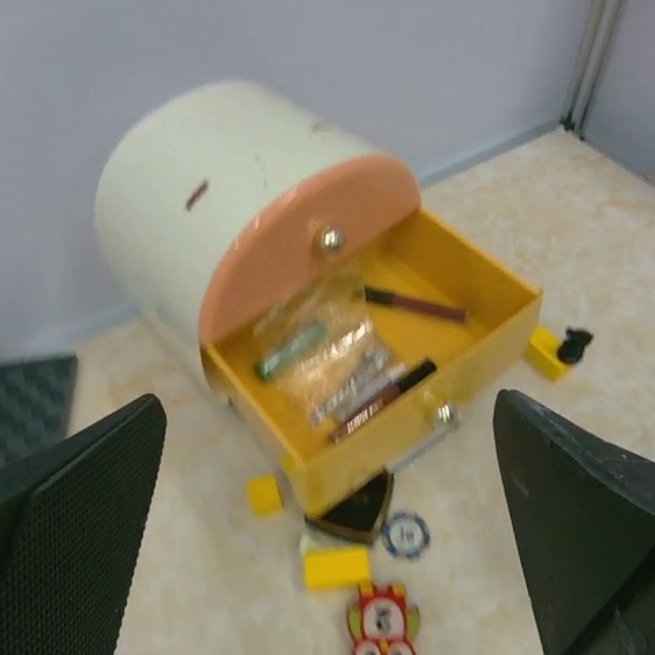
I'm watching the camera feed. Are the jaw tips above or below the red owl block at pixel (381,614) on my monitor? Above.
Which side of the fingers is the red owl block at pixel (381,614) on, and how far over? 3.9 cm to the right.
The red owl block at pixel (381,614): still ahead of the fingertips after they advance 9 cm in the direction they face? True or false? False.
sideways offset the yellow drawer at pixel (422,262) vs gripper 8.2 cm to the right.
